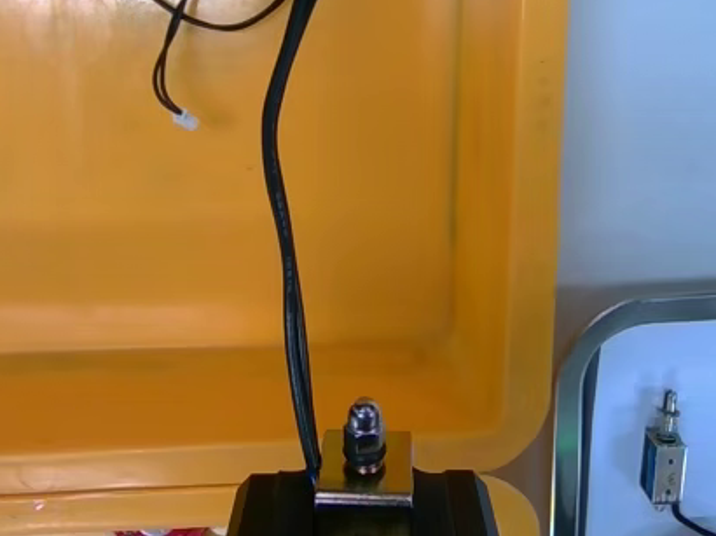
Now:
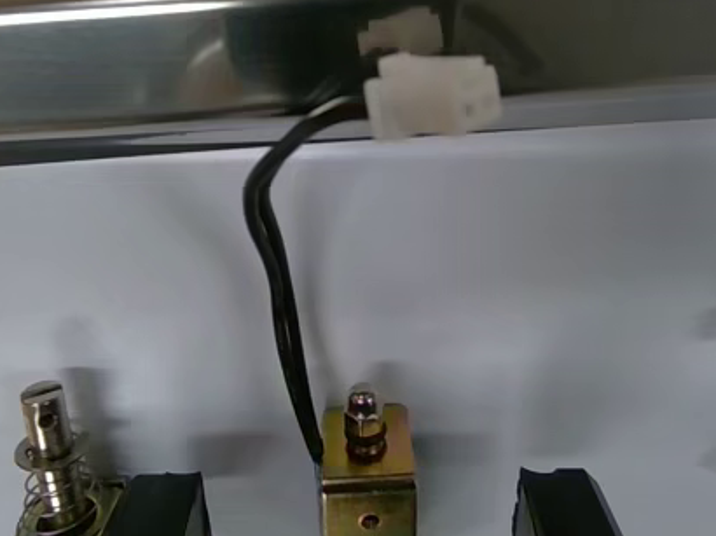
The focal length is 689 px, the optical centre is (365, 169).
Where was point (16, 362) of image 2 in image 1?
[648, 384]
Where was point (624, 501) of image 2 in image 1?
out of view
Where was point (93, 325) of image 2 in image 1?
[675, 371]
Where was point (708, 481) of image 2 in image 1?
out of view
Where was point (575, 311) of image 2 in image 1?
out of view
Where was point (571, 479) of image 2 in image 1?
on the gripper
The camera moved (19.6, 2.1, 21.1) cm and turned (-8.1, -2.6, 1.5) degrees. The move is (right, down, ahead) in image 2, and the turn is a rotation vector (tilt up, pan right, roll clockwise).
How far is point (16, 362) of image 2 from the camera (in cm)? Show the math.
Match in image 1: (648, 384)
Lens distortion: small
Without the rotation = (648, 384) rotated by (8.1, 2.6, -1.5) degrees = (680, 276)
Shift in x = 680 - 16 = 664 px
Pixels from centre = 680 - 365 = 315 px
Depth = (focal length * move right - pixels from centre * move ahead) / shift = (689 * 19.6 - 315 * 21.1) / 664 = (13504.4 - 6646.5) / 664 = 6857.9 / 664 = 10.3 cm
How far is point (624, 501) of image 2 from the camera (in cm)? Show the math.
Match in image 1: out of view, so can't triangulate
Estimated depth ≈ 11.6 cm
